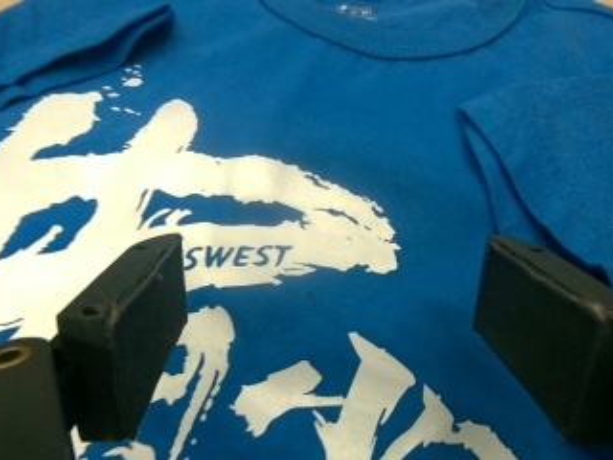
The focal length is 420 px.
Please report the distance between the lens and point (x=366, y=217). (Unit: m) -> 0.13 m
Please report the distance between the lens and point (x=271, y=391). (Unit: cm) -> 11 cm
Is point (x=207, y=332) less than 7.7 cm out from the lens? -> no
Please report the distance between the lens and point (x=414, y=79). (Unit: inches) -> 7 in
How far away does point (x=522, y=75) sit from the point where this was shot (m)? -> 0.17 m
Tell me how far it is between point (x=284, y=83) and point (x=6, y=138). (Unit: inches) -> 4 in
